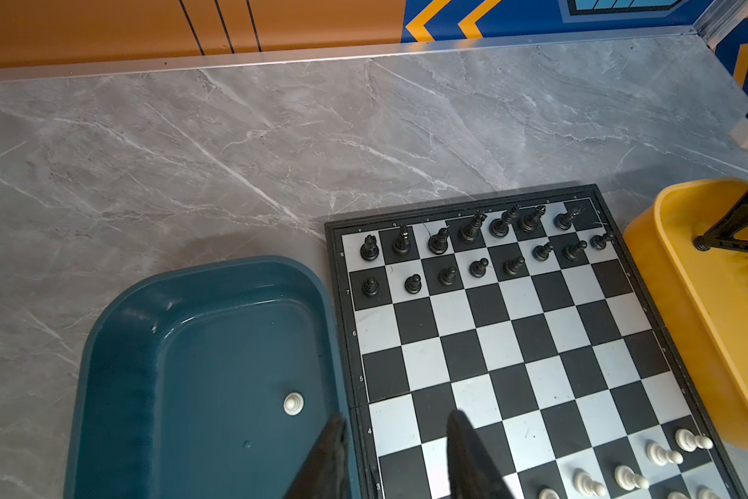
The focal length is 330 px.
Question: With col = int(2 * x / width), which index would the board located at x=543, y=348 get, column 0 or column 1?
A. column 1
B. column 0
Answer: A.

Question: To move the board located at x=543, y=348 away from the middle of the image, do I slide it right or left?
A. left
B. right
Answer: B.

